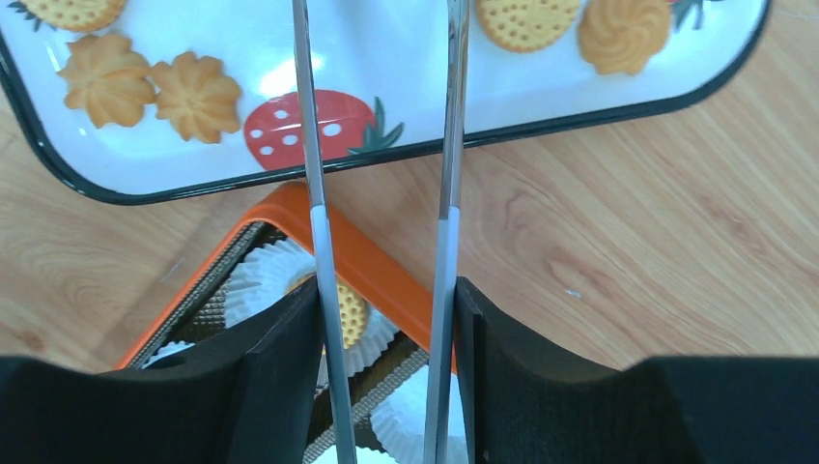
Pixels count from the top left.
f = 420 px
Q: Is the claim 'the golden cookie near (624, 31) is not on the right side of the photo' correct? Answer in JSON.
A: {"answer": "no"}
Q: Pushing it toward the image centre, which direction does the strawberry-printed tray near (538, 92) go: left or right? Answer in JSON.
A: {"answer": "left"}
